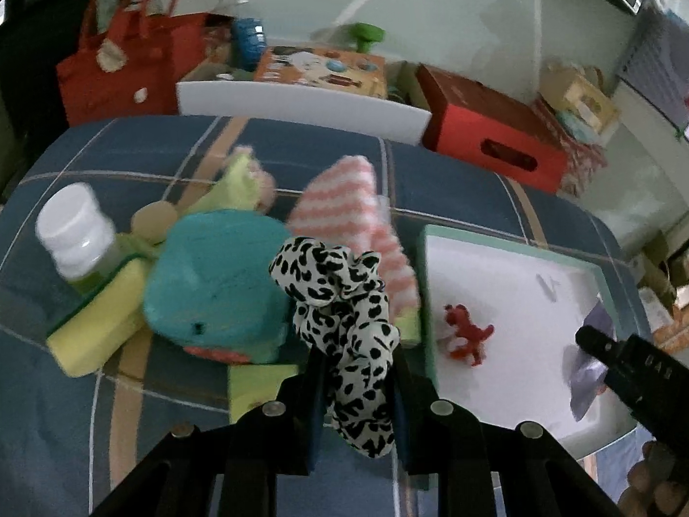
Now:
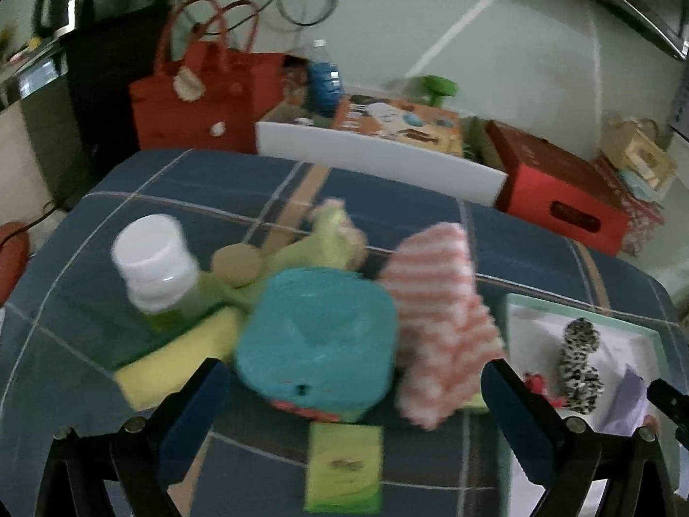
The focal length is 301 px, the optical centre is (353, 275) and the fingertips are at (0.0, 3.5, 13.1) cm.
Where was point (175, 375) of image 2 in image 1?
[95, 333]
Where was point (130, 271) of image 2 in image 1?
[51, 242]
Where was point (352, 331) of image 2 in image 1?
[244, 266]
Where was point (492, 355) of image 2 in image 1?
[402, 283]
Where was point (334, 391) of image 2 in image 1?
[228, 327]
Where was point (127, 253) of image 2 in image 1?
[46, 225]
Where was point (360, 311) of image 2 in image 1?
[252, 246]
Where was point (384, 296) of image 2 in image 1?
[281, 230]
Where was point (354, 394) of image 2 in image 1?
[247, 327]
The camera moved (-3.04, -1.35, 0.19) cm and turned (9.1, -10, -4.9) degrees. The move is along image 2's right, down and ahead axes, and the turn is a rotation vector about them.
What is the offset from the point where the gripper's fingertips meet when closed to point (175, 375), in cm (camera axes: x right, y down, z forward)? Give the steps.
Same point in image 1: (95, 333)
Lens distortion: too large to triangulate
Estimated depth: about 14.8 cm
Right of the camera: about -10.5 cm
Down from the camera: about 5.9 cm
From the fingertips = (right, down, depth) - fingertips = (-10.5, 5.9, 14.8) - (0.0, 3.5, 13.1) = (-10.5, 2.4, 1.7) cm
Between the fingers? no
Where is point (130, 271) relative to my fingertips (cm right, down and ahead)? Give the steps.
Same point in image 1: (51, 242)
Lens distortion: too large to triangulate
Estimated depth: about 15.2 cm
Right of the camera: about -14.1 cm
Down from the camera: about -0.3 cm
From the fingertips = (right, down, depth) - fingertips = (-14.1, -0.3, 15.2) - (0.0, 3.5, 13.1) = (-14.1, -3.8, 2.1) cm
Between the fingers? no
